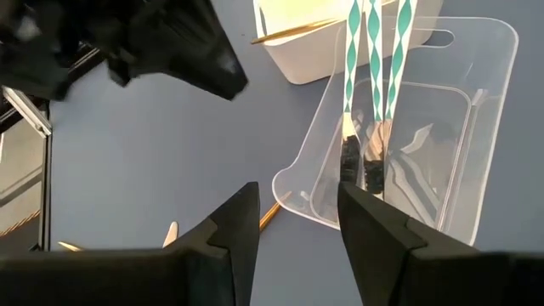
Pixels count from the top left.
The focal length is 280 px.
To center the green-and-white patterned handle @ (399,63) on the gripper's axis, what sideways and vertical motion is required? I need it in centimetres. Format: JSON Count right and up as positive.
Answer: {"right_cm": 10.1, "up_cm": 4.5}
